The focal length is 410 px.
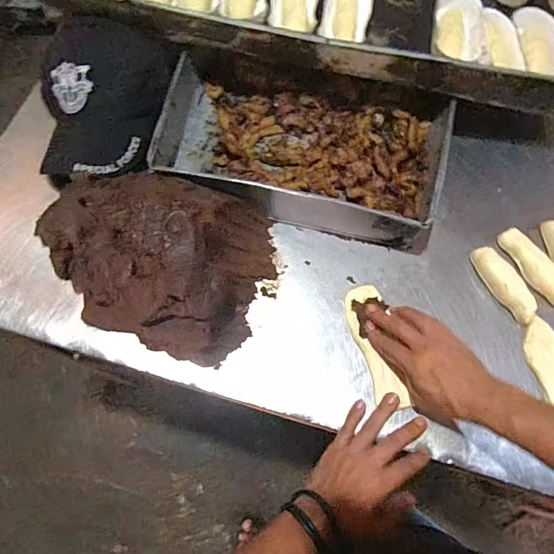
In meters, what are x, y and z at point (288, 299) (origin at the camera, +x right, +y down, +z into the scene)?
(0.015, 0.028, 0.512)

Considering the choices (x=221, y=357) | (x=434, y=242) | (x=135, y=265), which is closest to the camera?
(x=135, y=265)

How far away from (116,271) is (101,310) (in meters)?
0.072

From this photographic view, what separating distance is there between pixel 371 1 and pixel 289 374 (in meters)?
0.510

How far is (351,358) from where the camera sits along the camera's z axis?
493mm

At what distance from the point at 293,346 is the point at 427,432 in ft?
0.578

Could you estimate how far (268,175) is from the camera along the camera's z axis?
552mm

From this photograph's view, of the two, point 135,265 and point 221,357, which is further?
point 221,357

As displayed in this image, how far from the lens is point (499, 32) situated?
57.0 cm

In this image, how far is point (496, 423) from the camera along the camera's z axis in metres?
0.381

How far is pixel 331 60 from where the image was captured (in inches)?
21.22

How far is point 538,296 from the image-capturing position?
0.510 meters

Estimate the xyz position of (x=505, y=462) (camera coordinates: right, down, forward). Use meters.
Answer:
(0.251, 0.203, 0.450)

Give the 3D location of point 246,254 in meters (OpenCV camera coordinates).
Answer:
(-0.038, -0.028, 0.518)

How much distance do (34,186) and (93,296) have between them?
21.2 cm

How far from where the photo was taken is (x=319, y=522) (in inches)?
14.91

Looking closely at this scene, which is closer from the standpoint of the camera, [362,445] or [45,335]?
[362,445]

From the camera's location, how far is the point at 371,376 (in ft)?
1.576

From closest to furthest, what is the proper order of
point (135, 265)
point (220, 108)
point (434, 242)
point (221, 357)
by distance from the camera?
point (135, 265) → point (221, 357) → point (434, 242) → point (220, 108)

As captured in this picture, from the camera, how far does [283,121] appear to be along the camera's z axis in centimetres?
59.5

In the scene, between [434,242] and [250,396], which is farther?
[434,242]

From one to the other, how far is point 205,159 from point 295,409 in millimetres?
356

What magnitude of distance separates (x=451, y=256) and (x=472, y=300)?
0.064 m
